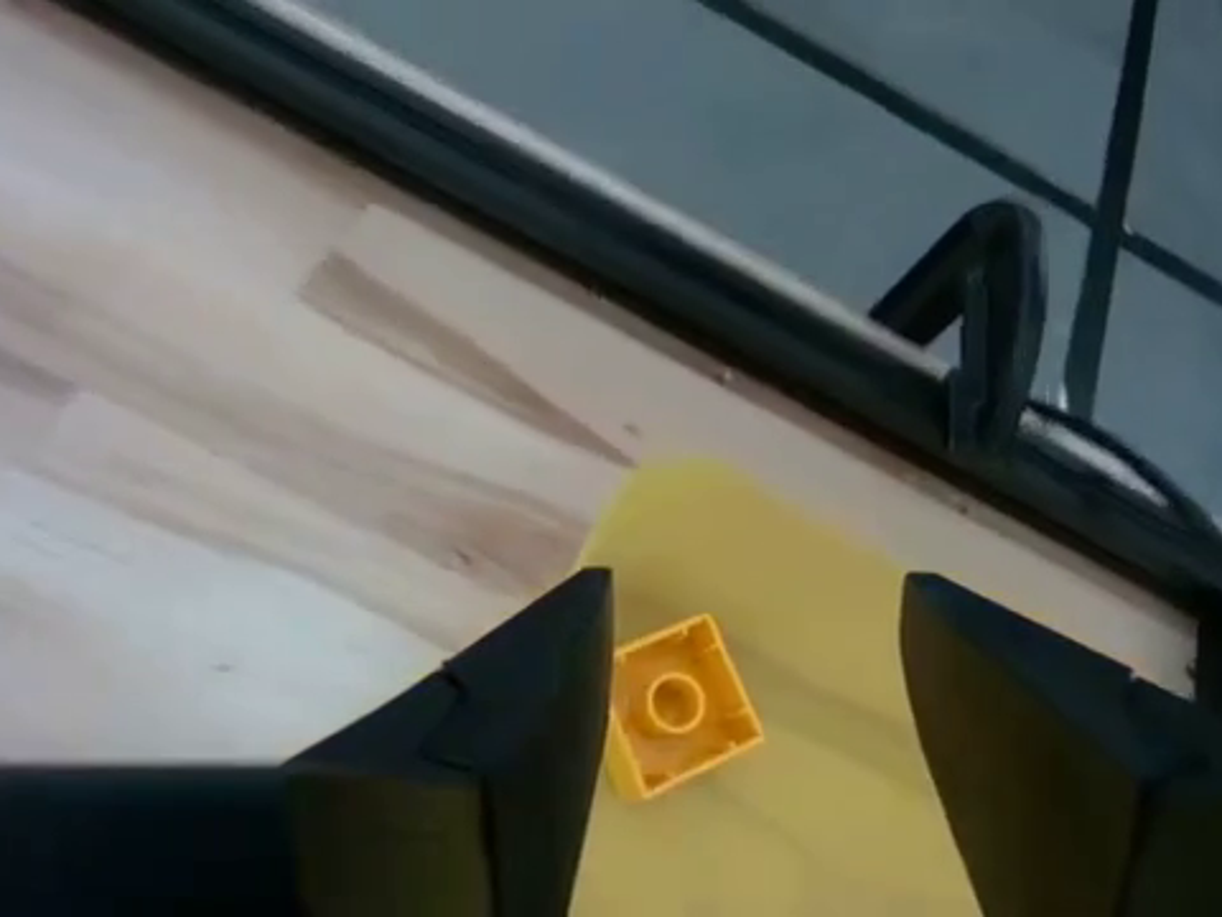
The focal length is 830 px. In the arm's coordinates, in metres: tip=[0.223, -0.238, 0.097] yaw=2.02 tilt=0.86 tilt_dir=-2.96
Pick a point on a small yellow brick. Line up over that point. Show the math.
Small yellow brick: at (678, 706)
Going straight down, the gripper lands at: (593, 728)
Gap right in the image ~ 0.016 m
Gap up in the image ~ 0.003 m
Image right, in the arm's axes = (cos(yaw), sin(yaw)) = (cos(2.02), sin(2.02)) = (-0.434, 0.901)
Image up, in the arm's axes = (-sin(yaw), cos(yaw)) = (-0.901, -0.434)
Move = gap right * image right + gap up * image up = 0.016 * (-0.434, 0.901) + 0.003 * (-0.901, -0.434) = (-0.010, 0.013) m
Target = tip + move = (0.223, -0.238) + (-0.010, 0.013) = (0.213, -0.225) m
Distance to move = sqrt((-0.010)**2 + 0.013**2) = 0.016 m
Already lined up (within 0.02 m)? 0.016 < 0.02, so yes
